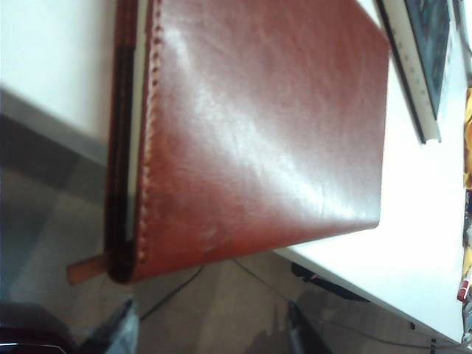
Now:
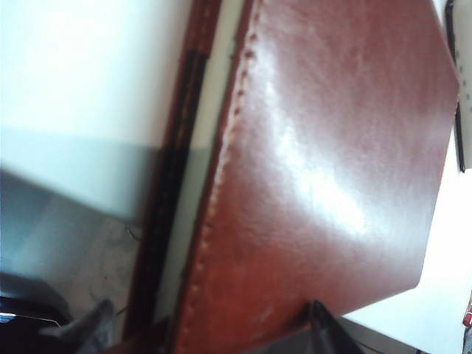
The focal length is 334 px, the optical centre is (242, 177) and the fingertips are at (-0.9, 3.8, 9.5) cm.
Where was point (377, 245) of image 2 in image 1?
[316, 185]
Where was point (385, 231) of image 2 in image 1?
[322, 173]
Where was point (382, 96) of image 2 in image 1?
[293, 61]
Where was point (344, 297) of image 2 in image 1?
[288, 226]
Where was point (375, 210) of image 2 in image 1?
[307, 155]
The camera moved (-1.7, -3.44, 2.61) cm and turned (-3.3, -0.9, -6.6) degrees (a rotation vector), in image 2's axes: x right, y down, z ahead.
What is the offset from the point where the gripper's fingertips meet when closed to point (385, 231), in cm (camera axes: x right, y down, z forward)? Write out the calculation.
Same point in image 1: (322, 173)
Lens distortion: small
Without the rotation = (322, 173) rotated by (3.3, 0.9, 6.6) degrees = (329, 163)
Parallax in y = 163 - 231 = -68 px
Pixels from centre = 163 - 177 = -14 px
Depth = (focal length * move down - pixels from centre * move ahead) / parallax = (334 * (-3.44) - (-14) * 2.61) / (-68) = (-1148.96 - (-36.54)) / (-68) = -1112.42 / (-68) = 16.4 cm
Right of the camera = (x - centre x) * depth / focal length = (385 - 242) * 16.4 / 334 = 7.0 cm
Down from the camera = (y - centre y) * depth / focal length = (231 - 177) * 16.4 / 334 = 2.7 cm
Offset = (right, down, depth) - fingertips = (7.0, 2.7, 16.4) - (-0.9, 3.8, 9.5) = (7.9, -1.1, 6.9) cm
Would closing now pinch that exact spot? no
